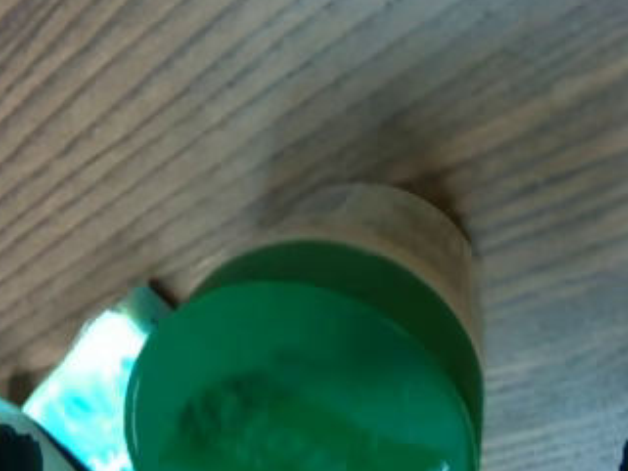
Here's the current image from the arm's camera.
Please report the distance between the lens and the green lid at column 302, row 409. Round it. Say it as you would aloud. eleven centimetres
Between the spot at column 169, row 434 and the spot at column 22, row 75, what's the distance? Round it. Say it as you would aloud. thirteen centimetres
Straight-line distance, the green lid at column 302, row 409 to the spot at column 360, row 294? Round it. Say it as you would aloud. two centimetres
